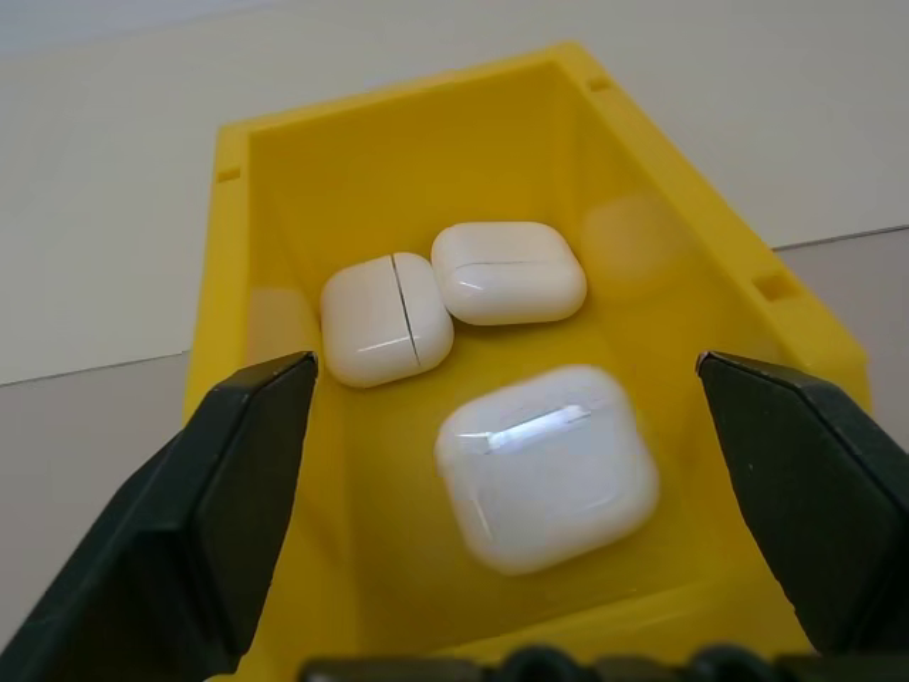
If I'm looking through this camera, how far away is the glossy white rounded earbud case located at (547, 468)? around 141 millimetres
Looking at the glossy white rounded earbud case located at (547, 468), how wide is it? around 51 millimetres
